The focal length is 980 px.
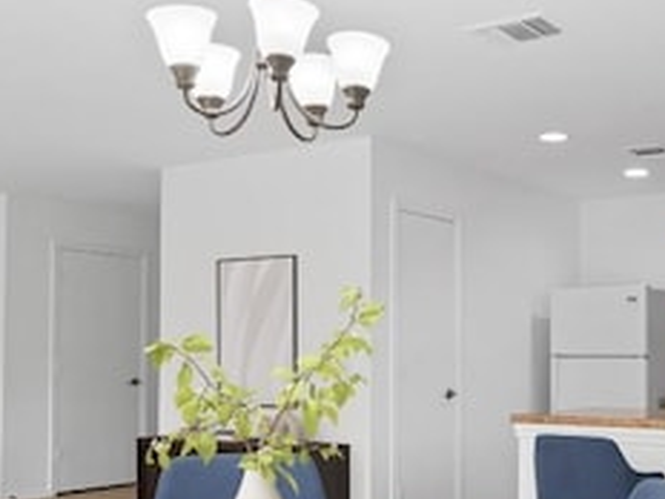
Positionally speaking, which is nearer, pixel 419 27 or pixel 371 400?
pixel 419 27

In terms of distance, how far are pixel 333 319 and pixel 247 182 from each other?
3.82 ft

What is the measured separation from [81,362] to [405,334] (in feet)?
12.0

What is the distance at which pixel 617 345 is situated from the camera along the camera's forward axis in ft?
21.6

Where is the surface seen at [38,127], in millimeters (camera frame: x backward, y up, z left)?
(-5854, 652, 1596)

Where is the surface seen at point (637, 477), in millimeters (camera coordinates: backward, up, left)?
(-3373, -822, -1105)

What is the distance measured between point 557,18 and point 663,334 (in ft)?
12.1

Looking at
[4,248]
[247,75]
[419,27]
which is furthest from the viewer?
[4,248]

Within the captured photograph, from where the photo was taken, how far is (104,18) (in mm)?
3983

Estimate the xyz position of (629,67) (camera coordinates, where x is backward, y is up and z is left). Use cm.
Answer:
(-426, 80, -131)

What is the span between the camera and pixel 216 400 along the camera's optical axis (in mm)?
2007

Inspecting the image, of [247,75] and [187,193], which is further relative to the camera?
[187,193]

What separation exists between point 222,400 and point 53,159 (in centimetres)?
504

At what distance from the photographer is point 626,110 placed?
497cm

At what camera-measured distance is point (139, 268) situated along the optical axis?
8.97m

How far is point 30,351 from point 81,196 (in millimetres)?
1286

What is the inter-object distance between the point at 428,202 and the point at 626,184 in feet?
6.01

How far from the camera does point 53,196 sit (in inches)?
326

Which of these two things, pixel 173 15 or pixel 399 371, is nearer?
pixel 173 15

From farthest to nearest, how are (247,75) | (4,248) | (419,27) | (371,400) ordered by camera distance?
(4,248) > (371,400) > (247,75) > (419,27)

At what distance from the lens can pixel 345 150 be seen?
586cm

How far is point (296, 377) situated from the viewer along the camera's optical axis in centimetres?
201

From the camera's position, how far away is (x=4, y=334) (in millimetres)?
7944
